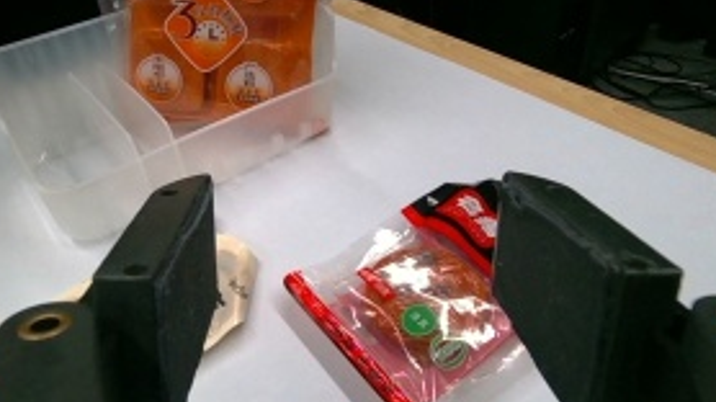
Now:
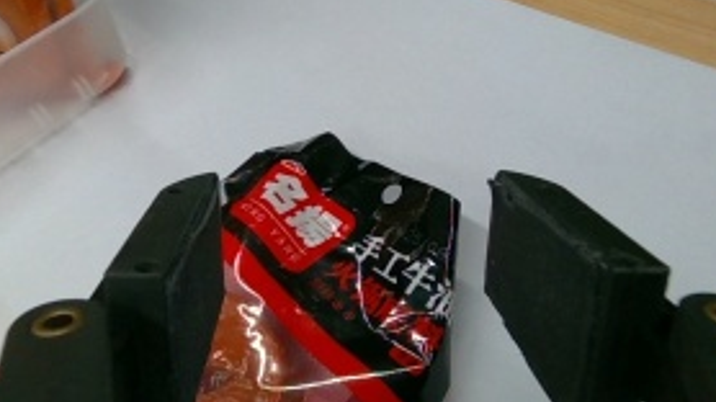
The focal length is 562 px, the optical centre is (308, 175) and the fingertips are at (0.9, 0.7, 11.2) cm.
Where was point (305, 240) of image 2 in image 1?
[486, 233]
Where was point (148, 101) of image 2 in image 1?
[345, 147]
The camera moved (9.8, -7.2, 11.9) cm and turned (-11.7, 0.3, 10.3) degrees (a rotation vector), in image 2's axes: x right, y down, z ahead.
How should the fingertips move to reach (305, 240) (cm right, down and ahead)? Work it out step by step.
Same point in image 1: (486, 233)
Lens distortion: small
With the camera's turn undone = (486, 233) rotated by (11.7, -0.3, -10.3) degrees = (481, 86)
Shift in x = 481 - 305 = 176 px
Pixels from centre = 481 - 308 = 173 px
Depth = (focal length · move right - pixels from centre · move ahead) / shift = (562 · 9.8 - 173 · 11.9) / 176 = (5507.6 - 2058.7) / 176 = 3448.9 / 176 = 19.6 cm
Right of the camera = (x - centre x) · depth / focal length = (305 - 308) · 19.6 / 562 = -0.1 cm
Down from the camera = (y - centre y) · depth / focal length = (240 - 175) · 19.6 / 562 = 2.3 cm
From the fingertips = (right, down, depth) - fingertips = (-0.1, 2.3, 19.6) - (0.9, 0.7, 11.2) = (-1.0, 1.6, 8.4) cm
Between the fingers? no
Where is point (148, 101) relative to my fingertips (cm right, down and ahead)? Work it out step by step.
Same point in image 1: (345, 147)
Lens distortion: small
With the camera's turn undone = (345, 147) rotated by (11.7, -0.3, -10.3) degrees = (327, 24)
Shift in x = 327 - 148 = 179 px
Pixels from centre = 327 - 308 = 19 px
Depth = (focal length · move right - pixels from centre · move ahead) / shift = (562 · 9.8 - 19 · 11.9) / 179 = (5507.6 - 226.1) / 179 = 5281.5 / 179 = 29.5 cm
Right of the camera = (x - centre x) · depth / focal length = (148 - 308) · 29.5 / 562 = -8.4 cm
Down from the camera = (y - centre y) · depth / focal length = (101 - 175) · 29.5 / 562 = -3.9 cm
From the fingertips = (right, down, depth) - fingertips = (-8.4, -3.9, 29.5) - (0.9, 0.7, 11.2) = (-9.3, -4.6, 18.3) cm
Between the fingers? no
